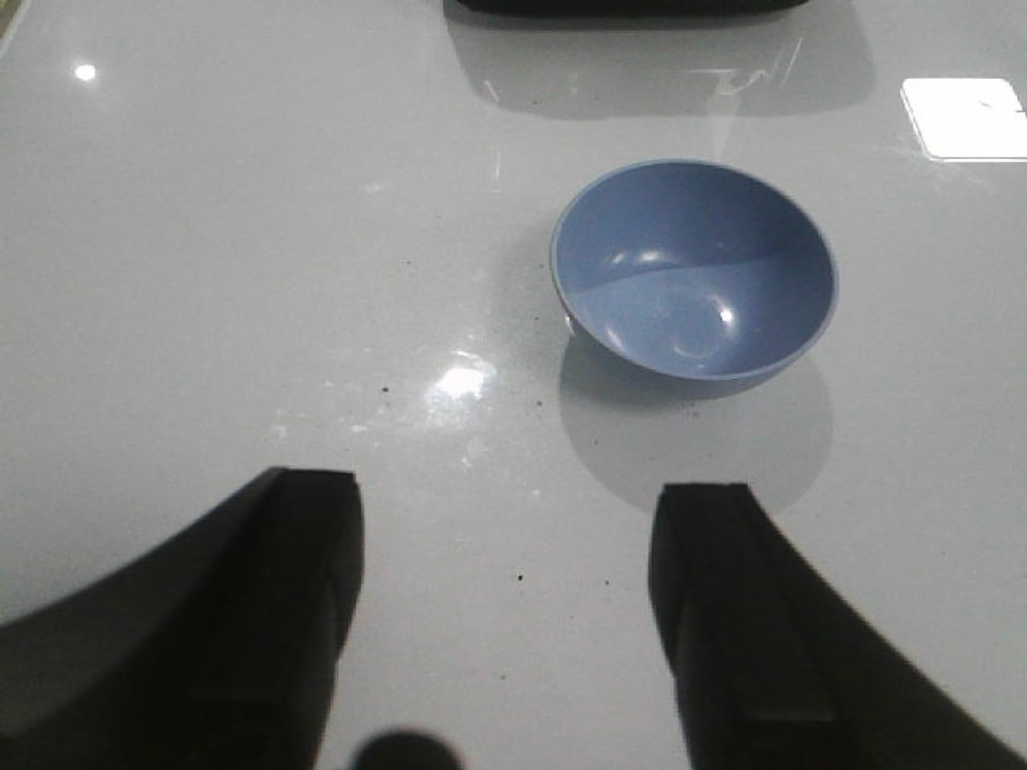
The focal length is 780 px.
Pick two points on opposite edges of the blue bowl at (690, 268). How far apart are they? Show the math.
True span: about 13.3 cm
Edges: (573, 201), (814, 340)
Span in pixels = sqrt((814 - 573)^2 + (340 - 201)^2) = 278 px
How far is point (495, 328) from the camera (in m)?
0.417
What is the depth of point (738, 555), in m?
0.093
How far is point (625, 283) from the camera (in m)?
0.427
